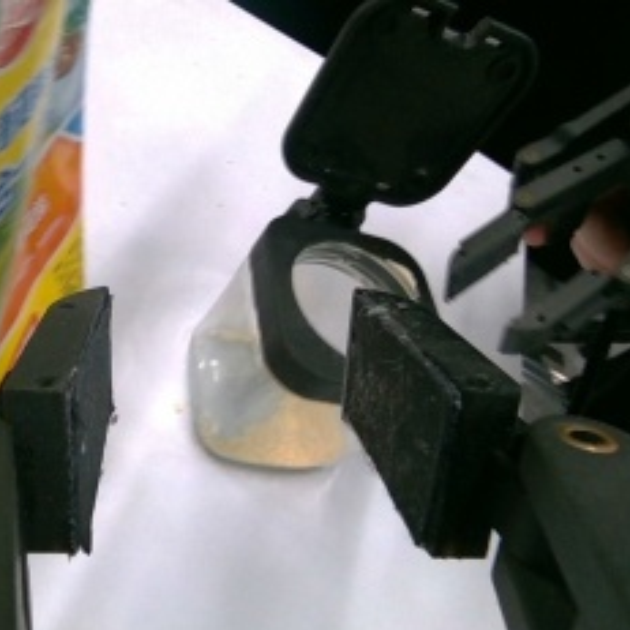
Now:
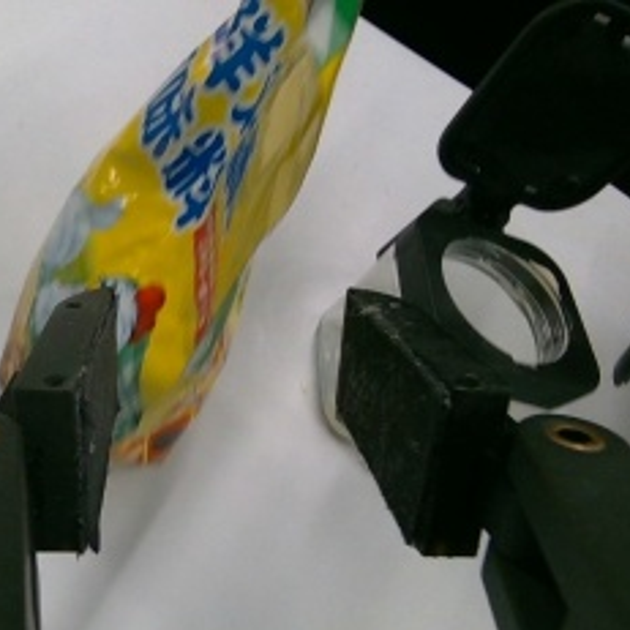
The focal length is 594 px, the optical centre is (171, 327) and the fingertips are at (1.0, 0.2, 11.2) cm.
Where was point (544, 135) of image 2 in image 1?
[385, 130]
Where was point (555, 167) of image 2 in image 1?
[403, 162]
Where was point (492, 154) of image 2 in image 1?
[339, 153]
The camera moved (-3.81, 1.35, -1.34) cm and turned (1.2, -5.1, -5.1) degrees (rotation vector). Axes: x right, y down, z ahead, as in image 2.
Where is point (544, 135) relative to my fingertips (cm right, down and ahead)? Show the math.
Same point in image 1: (385, 130)
Lens distortion: small
Without the rotation = (385, 130) rotated by (-1.2, 5.1, 5.1) degrees = (462, 159)
Shift in x = 462 - 544 = -82 px
Pixels from centre = 462 - 171 = 291 px
Depth = (focal length * move right - pixels from centre * move ahead) / shift = (594 * (-3.81) - 291 * (-1.34)) / (-82) = (-2263.14 - (-389.94)) / (-82) = -1873.2 / (-82) = 22.8 cm
Right of the camera: about 14.4 cm
Down from the camera: about -7.5 cm
Offset = (right, down, depth) - fingertips = (14.4, -7.5, 22.8) - (1.0, 0.2, 11.2) = (13.4, -7.7, 11.6) cm
Would closing now pinch that exact spot? no
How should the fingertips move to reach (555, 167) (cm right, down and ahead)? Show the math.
Same point in image 1: (403, 162)
Lens distortion: small
Without the rotation = (403, 162) rotated by (-1.2, 5.1, 5.1) degrees = (479, 193)
Shift in x = 479 - 555 = -76 px
Pixels from centre = 479 - 171 = 308 px
Depth = (focal length * move right - pixels from centre * move ahead) / shift = (594 * (-3.81) - 308 * (-1.34)) / (-76) = (-2263.14 - (-412.72)) / (-76) = -1850.42 / (-76) = 24.3 cm
Right of the camera = (x - centre x) * depth / focal length = (555 - 171) * 24.3 / 594 = 15.7 cm
Down from the camera = (y - centre y) * depth / focal length = (167 - 327) * 24.3 / 594 = -6.5 cm
Offset = (right, down, depth) - fingertips = (15.7, -6.5, 24.3) - (1.0, 0.2, 11.2) = (14.7, -6.7, 13.1) cm
Would closing now pinch that exact spot? no
